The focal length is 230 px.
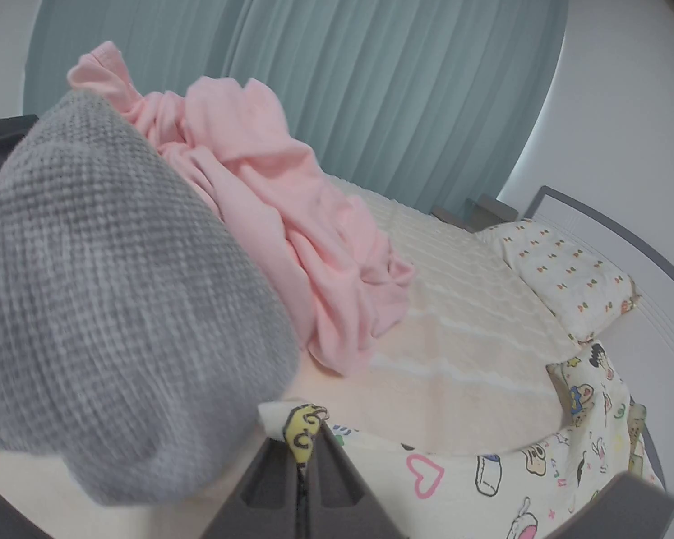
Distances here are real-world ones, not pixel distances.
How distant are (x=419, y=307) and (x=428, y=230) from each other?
511mm

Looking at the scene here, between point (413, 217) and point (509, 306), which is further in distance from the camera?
point (413, 217)

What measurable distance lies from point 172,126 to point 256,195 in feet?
0.215

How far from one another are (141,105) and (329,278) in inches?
5.98

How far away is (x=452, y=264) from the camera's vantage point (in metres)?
0.491

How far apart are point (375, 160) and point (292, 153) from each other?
1231 mm

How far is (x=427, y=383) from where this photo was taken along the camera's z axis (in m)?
0.162

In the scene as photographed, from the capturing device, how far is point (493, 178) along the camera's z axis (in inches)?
52.85

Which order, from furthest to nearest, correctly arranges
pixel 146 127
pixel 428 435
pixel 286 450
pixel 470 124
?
pixel 470 124 → pixel 428 435 → pixel 146 127 → pixel 286 450

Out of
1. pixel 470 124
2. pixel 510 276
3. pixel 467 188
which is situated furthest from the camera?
pixel 467 188

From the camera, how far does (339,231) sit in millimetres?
179

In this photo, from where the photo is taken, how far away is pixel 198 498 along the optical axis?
2.11 inches

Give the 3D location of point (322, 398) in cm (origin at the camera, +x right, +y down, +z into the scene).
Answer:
(-0.7, 7.3, 12.0)

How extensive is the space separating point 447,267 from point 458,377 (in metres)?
0.307

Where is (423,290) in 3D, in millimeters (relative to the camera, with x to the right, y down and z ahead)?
(114, 26, 301)

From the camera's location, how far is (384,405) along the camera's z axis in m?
0.132

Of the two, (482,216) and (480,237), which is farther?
(482,216)

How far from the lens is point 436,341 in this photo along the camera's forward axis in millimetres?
215

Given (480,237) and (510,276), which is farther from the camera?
(480,237)

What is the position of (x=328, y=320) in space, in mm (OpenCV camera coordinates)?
(-4, 27, 122)

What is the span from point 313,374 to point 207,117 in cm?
16.2

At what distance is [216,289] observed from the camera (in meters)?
0.061

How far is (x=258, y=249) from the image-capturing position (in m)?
0.100
